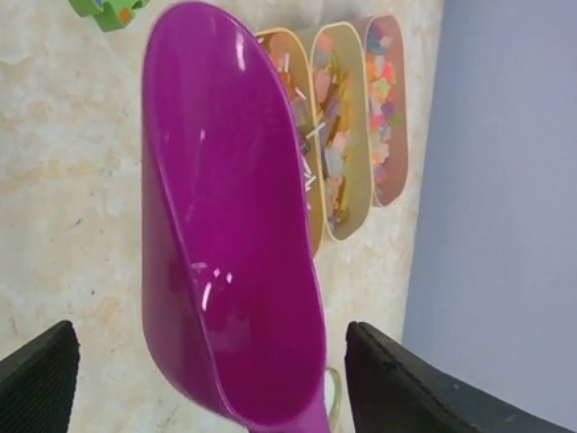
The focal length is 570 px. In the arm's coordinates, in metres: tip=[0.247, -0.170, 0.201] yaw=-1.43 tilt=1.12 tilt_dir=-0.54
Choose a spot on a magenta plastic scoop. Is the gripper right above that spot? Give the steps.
Magenta plastic scoop: pixel (233, 312)
Spot straight below the gripper: (212, 337)
Error right in the image ≈ 0.021 m
Error up in the image ≈ 0.002 m
Image right, in the arm's axes = (cos(yaw), sin(yaw)) = (cos(-1.43), sin(-1.43)) = (0.140, -0.990)
Image up, in the arm's axes = (-sin(yaw), cos(yaw)) = (0.990, 0.140)
Move = error right × image right + error up × image up = 0.021 × (0.140, -0.990) + 0.002 × (0.990, 0.140) = (0.005, -0.021) m
New position = tip + move = (0.247, -0.170) + (0.005, -0.021) = (0.252, -0.191) m
Length of the move = √(0.005² + (-0.021)²) = 0.022 m
Lined up (within 0.02 m)? 0.022 ≥ 0.02, so no
